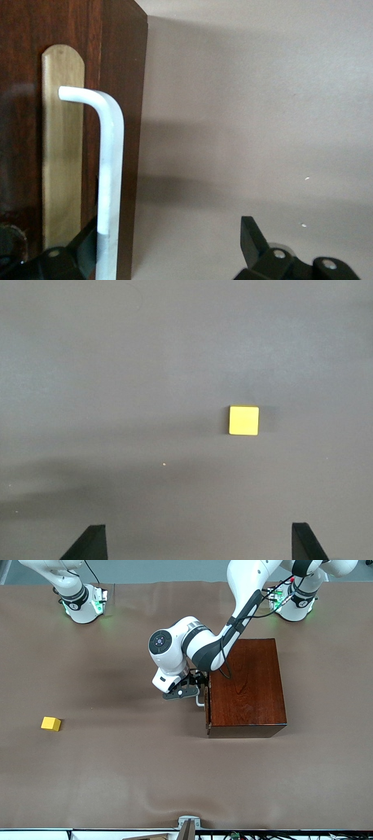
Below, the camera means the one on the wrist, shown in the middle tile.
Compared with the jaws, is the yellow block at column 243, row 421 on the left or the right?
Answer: right
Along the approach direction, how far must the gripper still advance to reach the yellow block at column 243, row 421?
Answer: 38.5 centimeters
